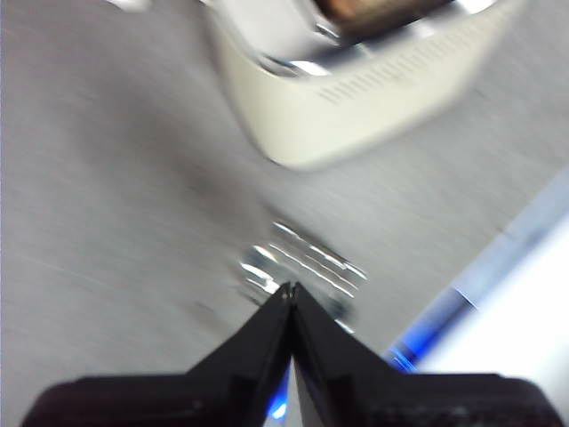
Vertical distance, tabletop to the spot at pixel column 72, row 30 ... 0.0cm
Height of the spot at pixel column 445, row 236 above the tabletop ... 0.0cm
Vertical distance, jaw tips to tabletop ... 27.5cm
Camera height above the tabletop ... 41.0cm
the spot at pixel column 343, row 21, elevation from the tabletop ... 18.8cm
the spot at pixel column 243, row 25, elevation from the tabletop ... 18.4cm
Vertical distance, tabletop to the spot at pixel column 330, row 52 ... 18.4cm
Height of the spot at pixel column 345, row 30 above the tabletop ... 18.7cm
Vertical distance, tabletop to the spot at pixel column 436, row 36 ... 16.9cm
